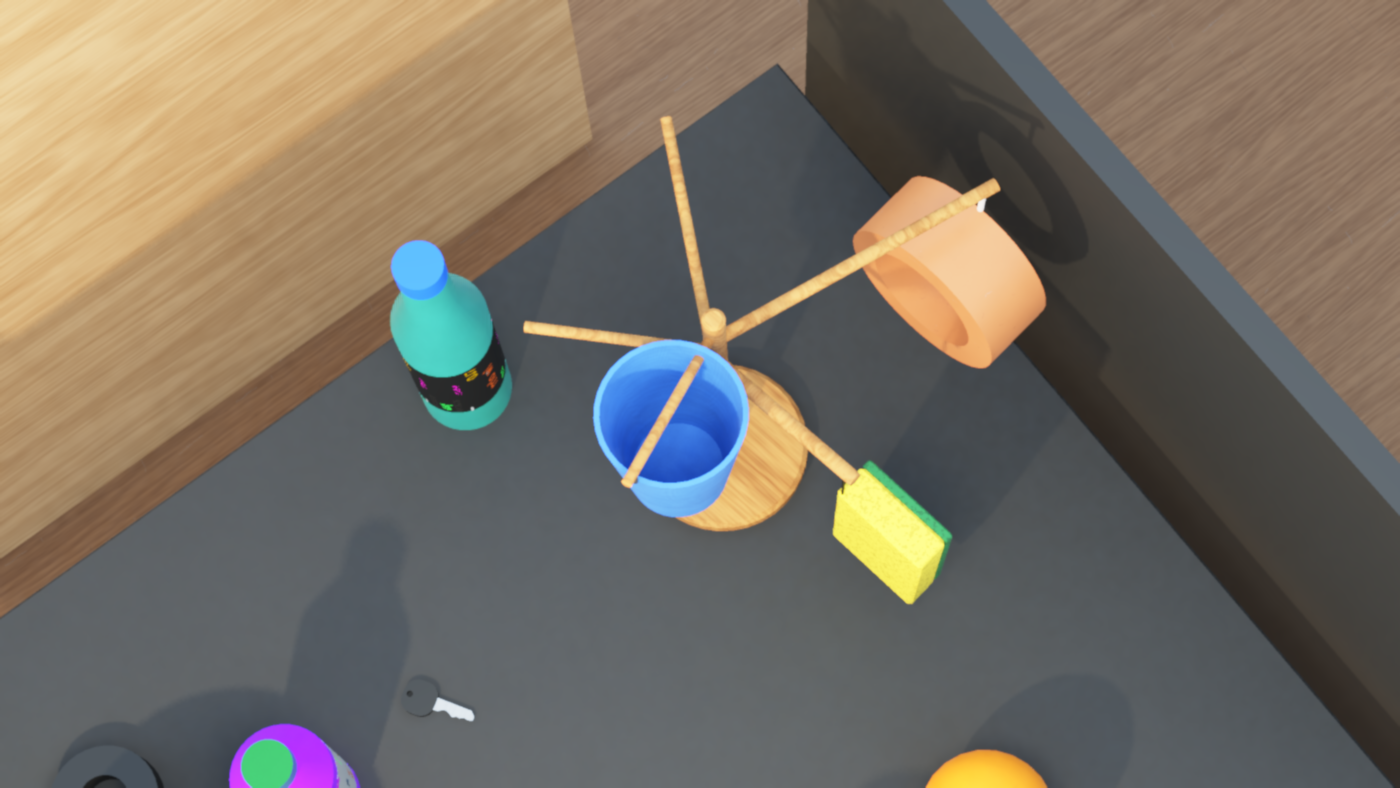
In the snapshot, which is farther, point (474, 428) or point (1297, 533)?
point (474, 428)

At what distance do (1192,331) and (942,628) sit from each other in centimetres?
26.4

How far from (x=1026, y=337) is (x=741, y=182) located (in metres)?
0.233

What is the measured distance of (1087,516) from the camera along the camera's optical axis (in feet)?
5.099

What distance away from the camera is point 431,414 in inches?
62.43

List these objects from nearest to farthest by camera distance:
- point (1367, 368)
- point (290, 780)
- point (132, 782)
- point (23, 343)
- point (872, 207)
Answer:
point (290, 780) → point (132, 782) → point (872, 207) → point (23, 343) → point (1367, 368)

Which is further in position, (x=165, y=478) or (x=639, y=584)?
(x=165, y=478)

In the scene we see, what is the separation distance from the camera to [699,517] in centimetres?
154.7

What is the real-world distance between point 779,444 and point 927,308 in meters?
0.148

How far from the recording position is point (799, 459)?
155.7cm

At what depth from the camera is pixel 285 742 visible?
140.5 cm

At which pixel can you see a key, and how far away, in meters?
(429, 701), 1.527 meters

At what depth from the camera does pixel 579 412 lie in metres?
1.585

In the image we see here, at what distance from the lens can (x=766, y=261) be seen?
1.613m

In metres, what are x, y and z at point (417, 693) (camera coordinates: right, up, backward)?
(-0.180, -0.191, -1.529)

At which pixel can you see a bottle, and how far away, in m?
(448, 340), 1.435 m

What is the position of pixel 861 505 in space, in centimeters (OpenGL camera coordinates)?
(9.5, -6.6, -141.1)

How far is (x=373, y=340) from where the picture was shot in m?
2.371

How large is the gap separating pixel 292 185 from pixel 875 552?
32.28 inches
